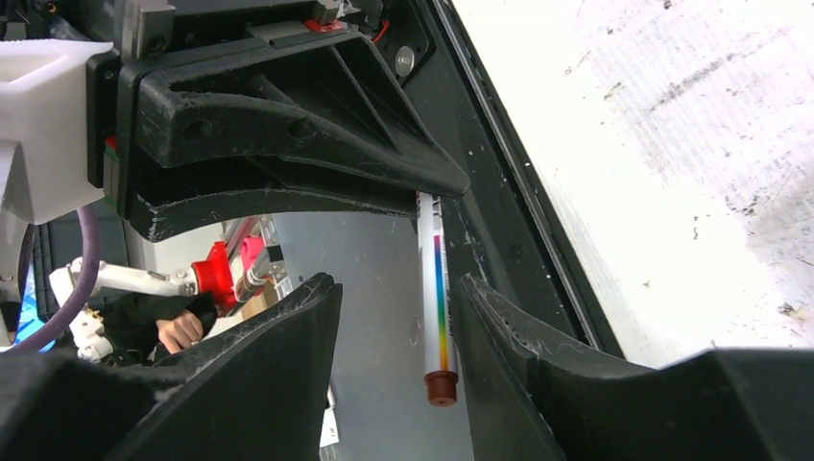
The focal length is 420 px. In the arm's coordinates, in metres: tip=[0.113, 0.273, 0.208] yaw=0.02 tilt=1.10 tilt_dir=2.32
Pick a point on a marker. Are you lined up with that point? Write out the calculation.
Marker: pixel (439, 346)
Where the gripper would land if it went straight down: (643, 231)
Gap right in the picture ≈ 0.025 m (measured parallel to the ground, though from here the point appears left of the landing spot)
Gap up in the picture ≈ -0.015 m
Picture right, in the arm's axes = (cos(yaw), sin(yaw)) = (cos(0.02), sin(0.02)) = (1.000, 0.020)
Picture up, in the arm's axes = (-sin(yaw), cos(yaw)) = (-0.020, 1.000)
Move = gap right × picture right + gap up × picture up = 0.025 × (1.000, 0.020) + (-0.015) × (-0.020, 1.000) = (0.025, -0.014) m
New position = tip + move = (0.113, 0.273) + (0.025, -0.014) = (0.138, 0.259) m
Distance to move = √(0.025² + (-0.014)²) = 0.029 m
Lined up (within 0.02 m)? 0.029 ≥ 0.02, so no
